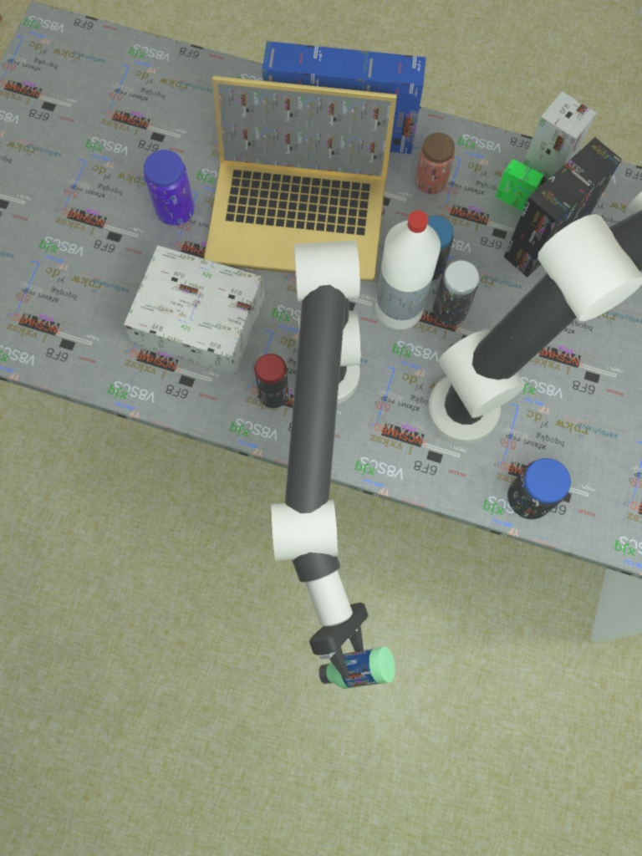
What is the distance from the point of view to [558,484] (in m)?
1.404

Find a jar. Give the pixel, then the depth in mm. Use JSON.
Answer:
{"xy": [435, 163], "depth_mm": 1609}

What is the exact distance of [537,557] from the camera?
2277 mm

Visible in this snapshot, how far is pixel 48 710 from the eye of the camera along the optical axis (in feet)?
7.078

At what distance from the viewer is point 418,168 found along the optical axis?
1661 millimetres

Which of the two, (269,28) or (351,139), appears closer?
(351,139)

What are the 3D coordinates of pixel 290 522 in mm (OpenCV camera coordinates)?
(-45, 139, 1303)

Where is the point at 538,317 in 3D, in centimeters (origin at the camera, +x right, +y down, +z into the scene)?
(29.9, -15.2, 122.3)

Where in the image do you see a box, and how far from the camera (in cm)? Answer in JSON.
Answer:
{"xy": [518, 184], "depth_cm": 163.0}

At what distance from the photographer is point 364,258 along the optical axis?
164.9 cm

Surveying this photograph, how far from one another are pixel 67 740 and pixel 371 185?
1.471 m

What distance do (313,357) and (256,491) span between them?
1.052m

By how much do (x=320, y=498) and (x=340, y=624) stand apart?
0.190 m

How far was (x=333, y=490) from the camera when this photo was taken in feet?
7.629

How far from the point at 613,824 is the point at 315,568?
4.171 feet

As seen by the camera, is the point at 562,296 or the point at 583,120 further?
the point at 583,120

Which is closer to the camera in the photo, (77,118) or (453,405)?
(453,405)

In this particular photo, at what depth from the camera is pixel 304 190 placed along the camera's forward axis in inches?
66.54

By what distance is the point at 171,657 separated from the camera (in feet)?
7.207
